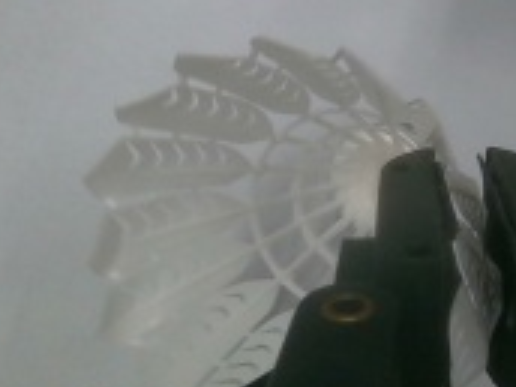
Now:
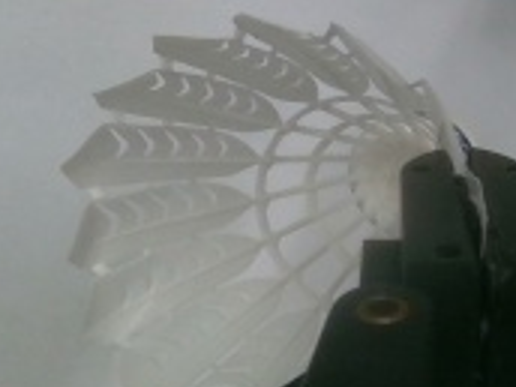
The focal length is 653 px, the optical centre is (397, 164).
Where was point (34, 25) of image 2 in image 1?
out of view
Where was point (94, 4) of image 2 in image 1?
out of view
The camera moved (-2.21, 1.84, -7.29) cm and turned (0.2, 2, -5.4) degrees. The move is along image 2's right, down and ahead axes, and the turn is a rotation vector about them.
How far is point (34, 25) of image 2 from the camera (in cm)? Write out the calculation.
Same point in image 1: out of view, so can't triangulate
Depth by eye ≈ 21.1 cm
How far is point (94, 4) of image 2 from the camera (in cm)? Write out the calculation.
Same point in image 1: out of view, so can't triangulate
Depth by eye ≈ 21.9 cm
